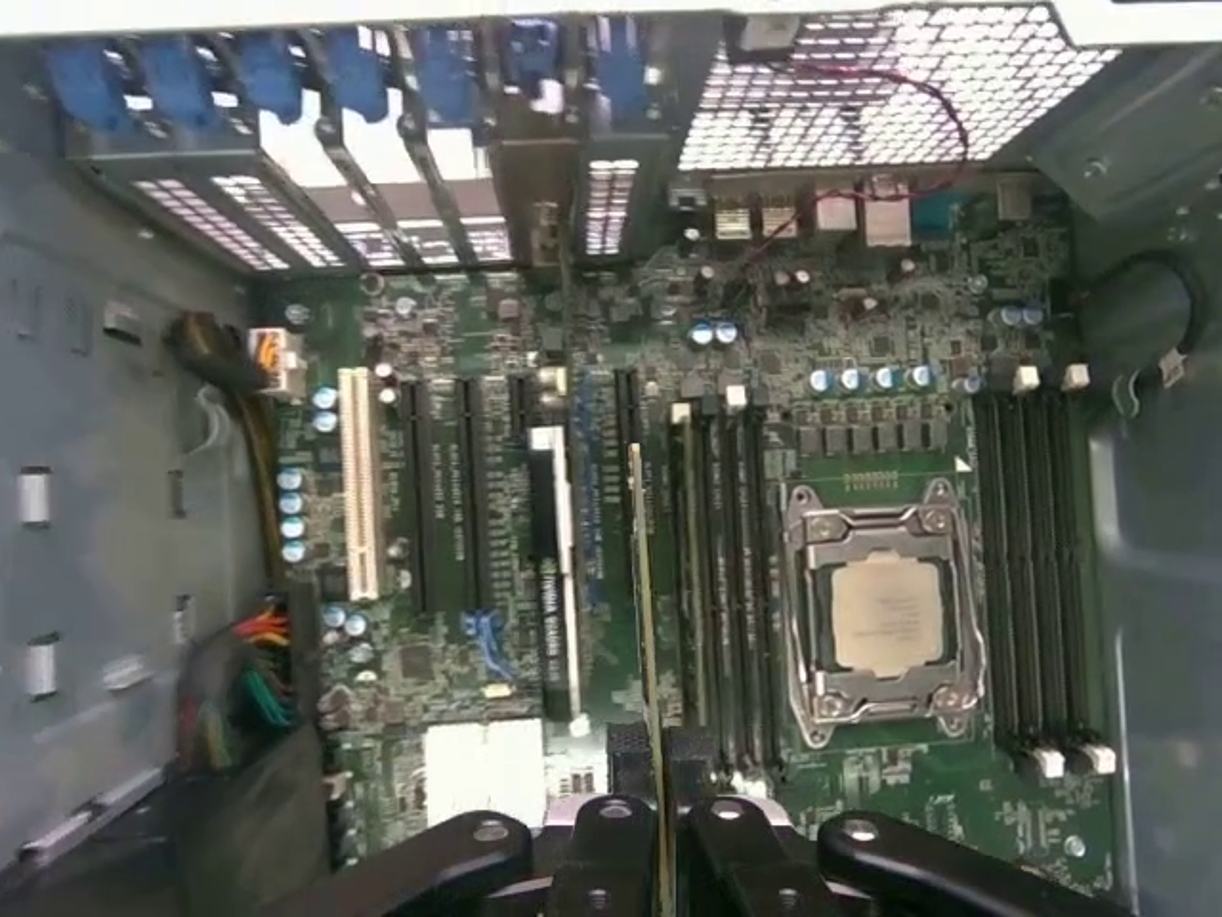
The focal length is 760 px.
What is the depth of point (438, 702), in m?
0.29
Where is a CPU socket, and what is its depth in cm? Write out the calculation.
Position in the image: (884, 640)
Endpoints: (875, 509), (889, 719)
Size in pixels = √((889 - 875)² + (719 - 509)²) = 210 px
Real size ≈ 8.2 cm
Depth = focal length · real size / size in pixels = 760 · 8.2 / 210 = 29.7 cm
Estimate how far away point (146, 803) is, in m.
0.19
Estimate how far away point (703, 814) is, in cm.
10.9
